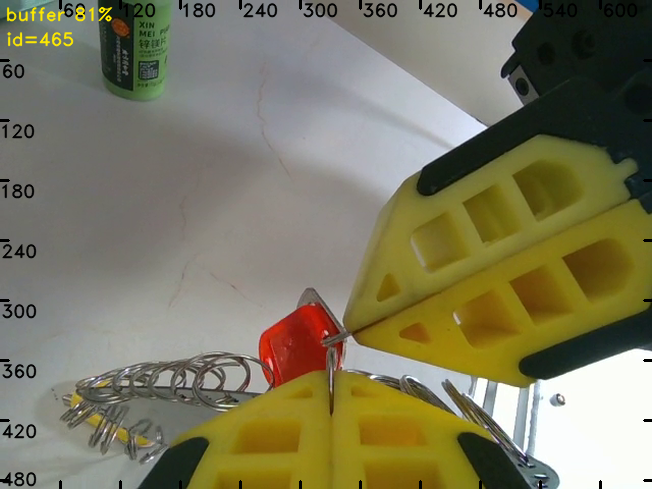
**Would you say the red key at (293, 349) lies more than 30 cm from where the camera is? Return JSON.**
{"value": false}

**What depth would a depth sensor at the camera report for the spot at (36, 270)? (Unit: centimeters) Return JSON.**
{"value_cm": 23.7}

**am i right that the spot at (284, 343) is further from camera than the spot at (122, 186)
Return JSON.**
{"value": false}

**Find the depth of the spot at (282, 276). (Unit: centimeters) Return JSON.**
{"value_cm": 30.0}

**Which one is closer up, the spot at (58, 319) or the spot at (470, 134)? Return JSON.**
{"value": "spot at (58, 319)"}

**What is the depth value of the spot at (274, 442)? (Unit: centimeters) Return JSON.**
{"value_cm": 7.3}

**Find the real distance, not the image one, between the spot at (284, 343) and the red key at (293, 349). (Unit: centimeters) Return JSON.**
{"value_cm": 0.4}

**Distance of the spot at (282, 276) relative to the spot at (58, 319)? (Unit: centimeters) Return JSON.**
{"value_cm": 14.2}

